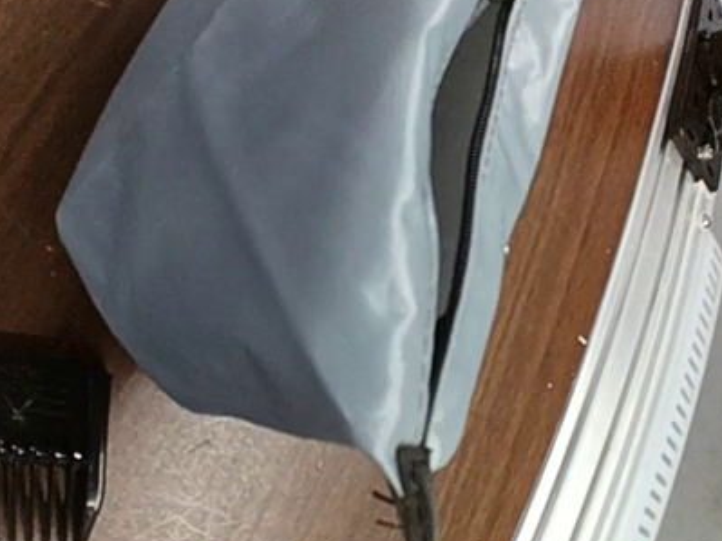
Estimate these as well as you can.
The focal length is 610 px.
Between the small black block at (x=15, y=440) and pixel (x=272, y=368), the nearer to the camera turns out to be pixel (x=272, y=368).
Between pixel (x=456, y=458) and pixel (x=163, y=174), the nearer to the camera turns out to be pixel (x=163, y=174).
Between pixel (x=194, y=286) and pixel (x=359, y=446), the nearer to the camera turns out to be pixel (x=359, y=446).
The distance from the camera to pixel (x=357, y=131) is nine centimetres.
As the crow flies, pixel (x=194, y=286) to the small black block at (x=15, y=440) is eight centimetres.
